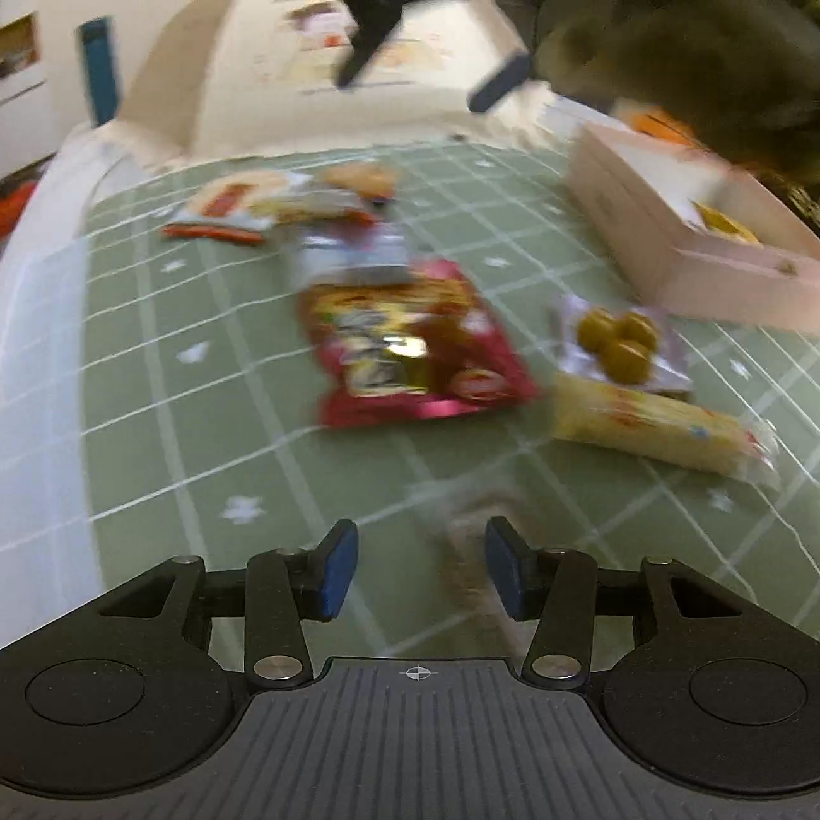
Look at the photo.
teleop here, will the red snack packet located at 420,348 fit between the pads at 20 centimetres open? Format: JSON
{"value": true}
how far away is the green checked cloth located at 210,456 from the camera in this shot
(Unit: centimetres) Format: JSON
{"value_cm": 18.7}
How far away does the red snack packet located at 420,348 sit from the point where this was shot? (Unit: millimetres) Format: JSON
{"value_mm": 207}
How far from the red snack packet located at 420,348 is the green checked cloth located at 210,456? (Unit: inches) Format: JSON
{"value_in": 4.1}
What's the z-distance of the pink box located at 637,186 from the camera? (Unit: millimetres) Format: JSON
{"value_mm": 265}
